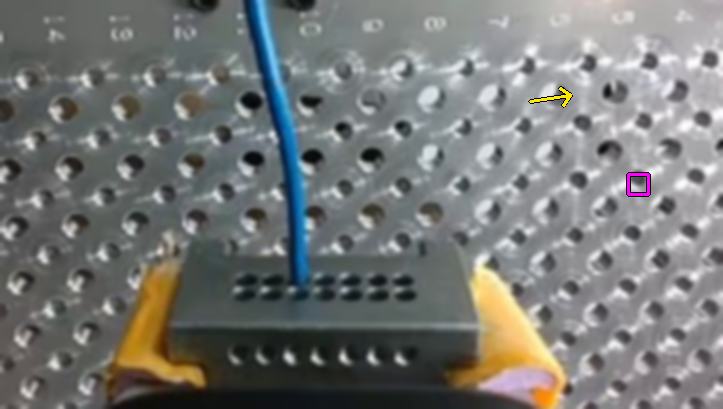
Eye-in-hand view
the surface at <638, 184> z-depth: 30.2 centimeters
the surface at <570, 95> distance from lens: 28.8 centimeters
